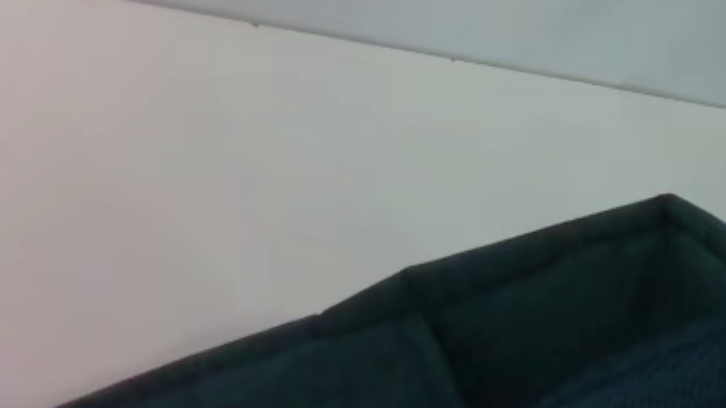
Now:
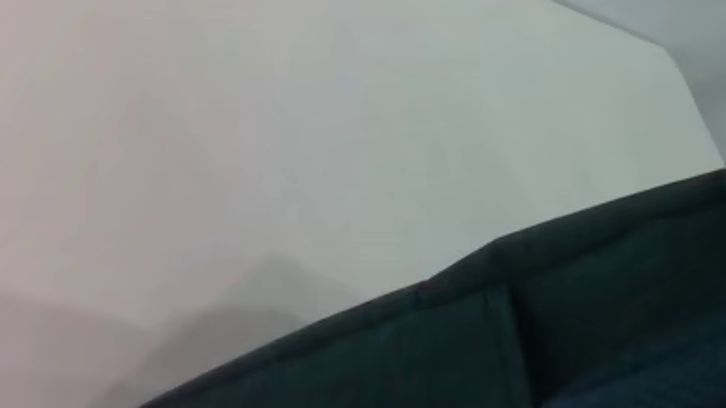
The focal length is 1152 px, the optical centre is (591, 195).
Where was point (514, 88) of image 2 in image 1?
[589, 181]
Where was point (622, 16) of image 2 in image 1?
[690, 88]
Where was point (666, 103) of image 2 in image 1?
out of view
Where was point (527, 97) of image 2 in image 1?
[603, 188]
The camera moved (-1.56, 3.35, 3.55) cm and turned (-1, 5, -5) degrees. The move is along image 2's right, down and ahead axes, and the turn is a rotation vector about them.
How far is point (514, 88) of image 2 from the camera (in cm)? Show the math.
Same point in image 1: (589, 181)
Lens distortion: small
Corrected for the turn = (589, 181) rotated by (1, -5, 5) degrees = (490, 156)
Parallax in y = 156 − 88 = 68 px
Pixels from centre = 156 − 195 = -39 px
Depth = (focal length × move down − pixels from centre × move ahead) ÷ parallax = (1152 × 3.35 − (-39) × 3.55) ÷ 68 = (3859.2 − (-138.45)) ÷ 68 = 3997.65 ÷ 68 = 58.8 cm
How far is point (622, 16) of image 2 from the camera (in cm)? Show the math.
Same point in image 1: (690, 88)
Lens distortion: small
Corrected for the turn = (690, 88) rotated by (1, -5, 5) degrees = (599, 73)
Parallax in y = 73 − 16 = 57 px
Pixels from centre = 73 − 195 = -122 px
Depth = (focal length × move down − pixels from centre × move ahead) ÷ parallax = (1152 × 3.35 − (-122) × 3.55) ÷ 57 = (3859.2 − (-433.1)) ÷ 57 = 4292.3 ÷ 57 = 75.3 cm
